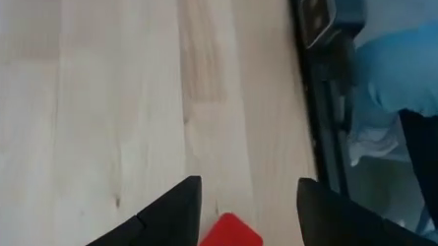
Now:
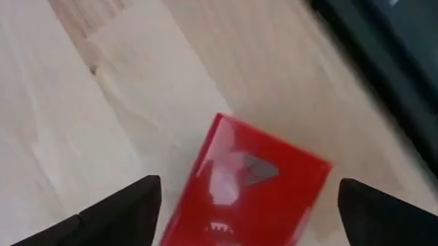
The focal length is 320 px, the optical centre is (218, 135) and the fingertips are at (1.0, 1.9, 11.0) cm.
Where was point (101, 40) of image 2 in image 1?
[199, 110]
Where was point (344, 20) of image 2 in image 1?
[326, 160]
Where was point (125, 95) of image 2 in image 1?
[196, 146]
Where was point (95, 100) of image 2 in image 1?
[178, 139]
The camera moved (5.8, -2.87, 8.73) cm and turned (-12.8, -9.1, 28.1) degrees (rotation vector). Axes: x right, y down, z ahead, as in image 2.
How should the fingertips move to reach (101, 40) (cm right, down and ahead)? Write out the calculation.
In image 1: (199, 110)
Lens distortion: small
Without the rotation = (199, 110) rotated by (12.8, 9.1, -28.1) degrees = (221, 38)
Parallax in x = 221 - 101 = 120 px
Pixels from centre = 221 - 218 = 3 px
Depth = (focal length * move right - pixels from centre * move ahead) / parallax = (320 * 5.8 - 3 * 8.73) / 120 = (1856 - 26.19) / 120 = 1829.81 / 120 = 15.2 cm
Right of the camera = (x - centre x) * depth / focal length = (101 - 218) * 15.2 / 320 = -5.6 cm
Down from the camera = (y - centre y) * depth / focal length = (40 - 135) * 15.2 / 320 = -4.5 cm
Offset = (right, down, depth) - fingertips = (-5.6, -4.5, 15.2) - (1.0, 1.9, 11.0) = (-6.6, -6.4, 4.2) cm
If I closed now, would that point be between the fingertips? no
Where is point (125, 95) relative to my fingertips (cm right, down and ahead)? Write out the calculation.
In image 1: (196, 146)
Lens distortion: small
Without the rotation = (196, 146) rotated by (12.8, 9.1, -28.1) degrees = (236, 73)
Parallax in x = 236 - 125 = 111 px
Pixels from centre = 236 - 218 = 18 px
Depth = (focal length * move right - pixels from centre * move ahead) / parallax = (320 * 5.8 - 18 * 8.73) / 111 = (1856 - 157.14) / 111 = 1698.86 / 111 = 15.3 cm
Right of the camera = (x - centre x) * depth / focal length = (125 - 218) * 15.3 / 320 = -4.4 cm
Down from the camera = (y - centre y) * depth / focal length = (95 - 135) * 15.3 / 320 = -1.9 cm
Offset = (right, down, depth) - fingertips = (-4.4, -1.9, 15.3) - (1.0, 1.9, 11.0) = (-5.4, -3.8, 4.3) cm
If I closed now, would that point be between the fingertips? no
